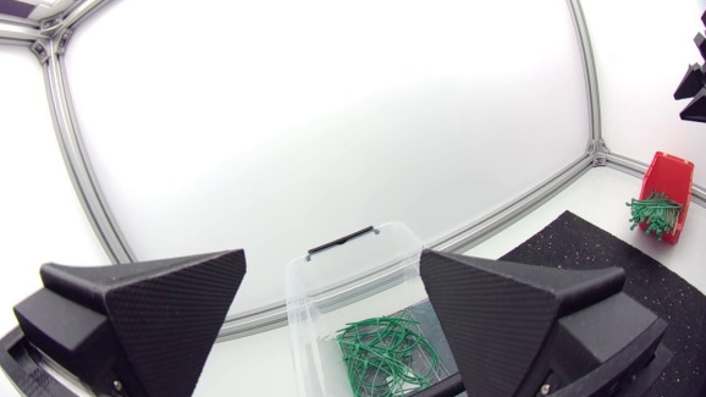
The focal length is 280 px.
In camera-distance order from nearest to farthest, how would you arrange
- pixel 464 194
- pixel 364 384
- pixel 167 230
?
pixel 364 384 → pixel 167 230 → pixel 464 194

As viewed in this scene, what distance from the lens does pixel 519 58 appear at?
20.38 inches

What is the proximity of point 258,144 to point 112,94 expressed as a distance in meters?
0.313

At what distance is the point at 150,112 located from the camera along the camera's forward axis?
14.78 inches

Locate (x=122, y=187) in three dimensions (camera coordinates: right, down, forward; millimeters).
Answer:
(-442, -14, 399)

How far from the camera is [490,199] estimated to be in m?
0.616

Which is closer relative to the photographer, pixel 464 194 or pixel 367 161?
pixel 367 161

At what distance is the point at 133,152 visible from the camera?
387 mm

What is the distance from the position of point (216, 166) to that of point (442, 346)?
0.469m

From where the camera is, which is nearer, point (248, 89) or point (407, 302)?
point (248, 89)

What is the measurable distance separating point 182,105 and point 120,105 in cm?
13.8

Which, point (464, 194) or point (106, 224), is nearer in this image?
point (106, 224)

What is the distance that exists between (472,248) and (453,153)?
219mm

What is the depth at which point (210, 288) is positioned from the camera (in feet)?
0.211

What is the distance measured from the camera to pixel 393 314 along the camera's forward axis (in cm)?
47.5

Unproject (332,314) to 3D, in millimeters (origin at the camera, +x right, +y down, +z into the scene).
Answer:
(-37, 234, 523)

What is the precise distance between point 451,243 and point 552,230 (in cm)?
24.9

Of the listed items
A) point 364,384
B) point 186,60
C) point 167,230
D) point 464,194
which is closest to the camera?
point 364,384

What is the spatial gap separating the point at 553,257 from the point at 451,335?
20.94 inches

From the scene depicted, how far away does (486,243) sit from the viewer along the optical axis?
0.582 m

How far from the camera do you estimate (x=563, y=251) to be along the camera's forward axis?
17.35 inches

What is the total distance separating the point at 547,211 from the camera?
588 millimetres

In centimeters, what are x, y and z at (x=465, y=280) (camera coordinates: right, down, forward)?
(2.9, 2.1, 6.4)
